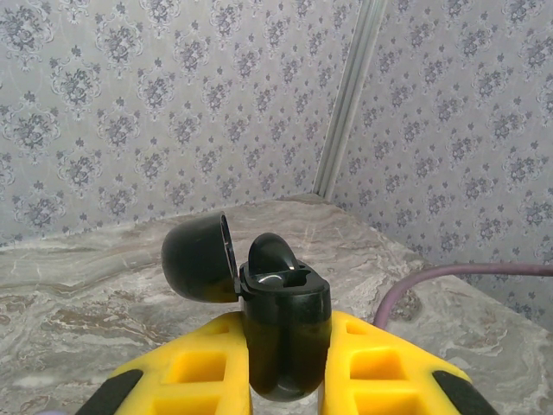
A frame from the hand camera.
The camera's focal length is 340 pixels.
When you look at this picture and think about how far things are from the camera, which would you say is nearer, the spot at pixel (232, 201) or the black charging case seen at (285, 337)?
The black charging case seen at (285, 337)
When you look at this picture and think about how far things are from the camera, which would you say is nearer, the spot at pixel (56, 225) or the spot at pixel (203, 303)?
The spot at pixel (203, 303)
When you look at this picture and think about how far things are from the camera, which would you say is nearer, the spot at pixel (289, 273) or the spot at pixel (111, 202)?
The spot at pixel (289, 273)
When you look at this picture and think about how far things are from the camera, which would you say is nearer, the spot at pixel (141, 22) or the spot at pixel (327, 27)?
The spot at pixel (141, 22)
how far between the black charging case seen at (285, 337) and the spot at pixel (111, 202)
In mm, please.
598 mm
